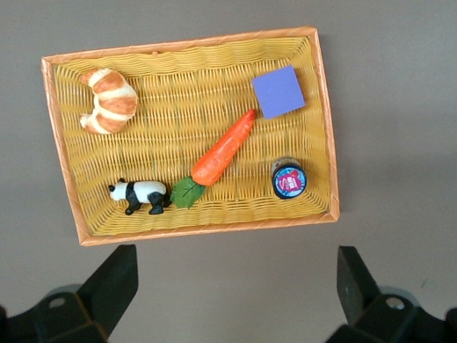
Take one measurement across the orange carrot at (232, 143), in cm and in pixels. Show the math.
Actual size: about 12.6 cm
Edges: (196, 182), (253, 122)
Apparent size = sqrt((253 - 196)^2 + (182 - 122)^2) = 83 px
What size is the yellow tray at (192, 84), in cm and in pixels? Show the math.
Actual size: about 39.6 cm
Edges: (59, 153), (330, 122)
Apparent size = sqrt((330 - 59)^2 + (153 - 122)^2) = 273 px
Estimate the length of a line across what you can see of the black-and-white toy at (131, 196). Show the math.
Actual size: about 9.0 cm
Edges: (111, 197), (169, 195)
Apparent size = sqrt((169 - 111)^2 + (197 - 195)^2) = 58 px
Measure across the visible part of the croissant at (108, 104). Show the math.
Actual size: about 9.5 cm
Edges: (108, 68), (109, 132)
Apparent size = sqrt((109 - 108)^2 + (132 - 68)^2) = 64 px
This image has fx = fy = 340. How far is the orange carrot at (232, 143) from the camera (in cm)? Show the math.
Depth = focal length * actual size / apparent size = 340 * 12.6 / 83 = 51.6 cm
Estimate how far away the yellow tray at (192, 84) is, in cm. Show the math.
Depth = focal length * actual size / apparent size = 340 * 39.6 / 273 = 49.3 cm
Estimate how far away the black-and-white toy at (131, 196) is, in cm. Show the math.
Depth = focal length * actual size / apparent size = 340 * 9.0 / 58 = 52.8 cm
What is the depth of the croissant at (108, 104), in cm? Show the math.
Depth = focal length * actual size / apparent size = 340 * 9.5 / 64 = 50.5 cm
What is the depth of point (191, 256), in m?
0.577
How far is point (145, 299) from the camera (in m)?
0.586
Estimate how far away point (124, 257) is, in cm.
13.6
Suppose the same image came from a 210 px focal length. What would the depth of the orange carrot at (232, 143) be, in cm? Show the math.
Depth = focal length * actual size / apparent size = 210 * 12.6 / 83 = 31.9 cm
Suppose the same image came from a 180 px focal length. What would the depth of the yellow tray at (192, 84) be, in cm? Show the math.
Depth = focal length * actual size / apparent size = 180 * 39.6 / 273 = 26.1 cm
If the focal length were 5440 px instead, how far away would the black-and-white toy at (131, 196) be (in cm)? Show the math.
Depth = focal length * actual size / apparent size = 5440 * 9.0 / 58 = 844.1 cm
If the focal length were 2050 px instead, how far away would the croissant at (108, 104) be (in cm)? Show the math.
Depth = focal length * actual size / apparent size = 2050 * 9.5 / 64 = 304.3 cm
